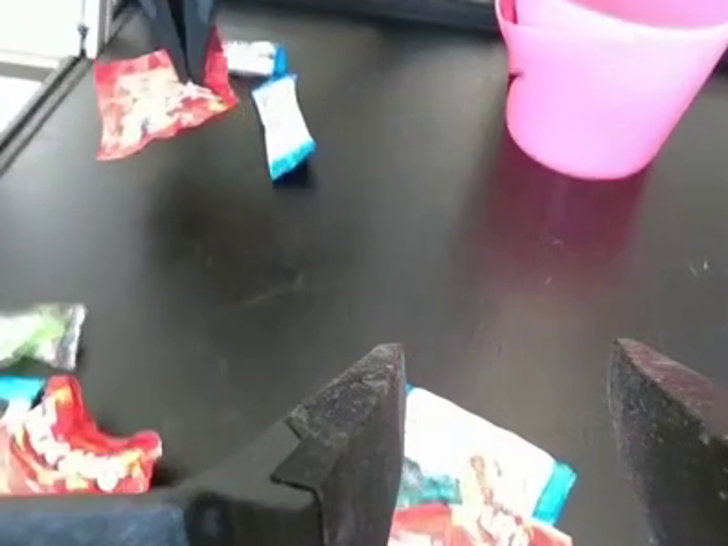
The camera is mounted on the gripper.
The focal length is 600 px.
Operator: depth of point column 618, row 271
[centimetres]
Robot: The depth is 33.5cm.
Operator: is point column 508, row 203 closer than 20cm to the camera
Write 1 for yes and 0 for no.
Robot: 0
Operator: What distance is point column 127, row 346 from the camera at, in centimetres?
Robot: Approximately 31.0cm.
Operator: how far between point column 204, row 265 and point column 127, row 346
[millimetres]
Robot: They're about 59mm apart.
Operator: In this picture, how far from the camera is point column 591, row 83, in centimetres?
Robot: It's roughly 32.2cm from the lens.
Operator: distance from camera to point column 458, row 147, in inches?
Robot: The camera is 16.0in from point column 458, row 147.
